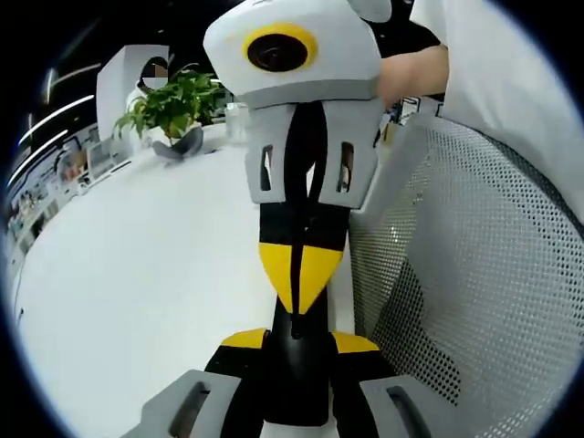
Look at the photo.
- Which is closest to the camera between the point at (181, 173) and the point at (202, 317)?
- Comparing the point at (181, 173) and the point at (202, 317), the smaller distance from the camera belongs to the point at (202, 317).
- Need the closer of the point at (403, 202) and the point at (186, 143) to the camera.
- In the comparison between the point at (403, 202) and the point at (186, 143), the closer to the camera is the point at (403, 202).
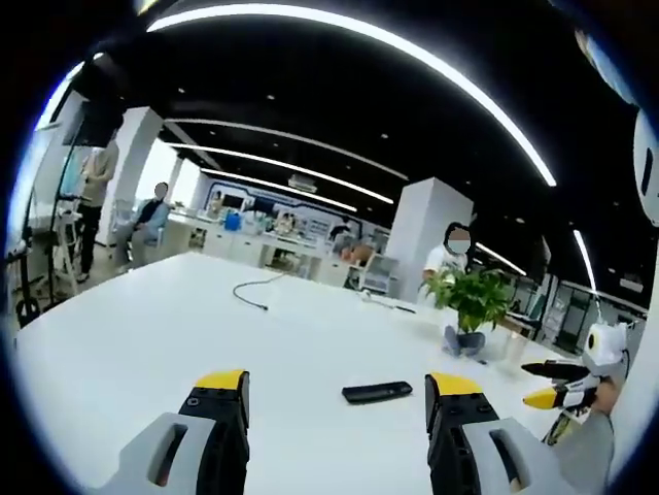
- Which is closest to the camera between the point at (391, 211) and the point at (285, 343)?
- Comparing the point at (391, 211) and the point at (285, 343), the smaller distance from the camera belongs to the point at (285, 343).
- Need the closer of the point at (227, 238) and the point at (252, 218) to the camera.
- In the comparison between the point at (227, 238) and the point at (252, 218), the closer to the camera is the point at (227, 238).
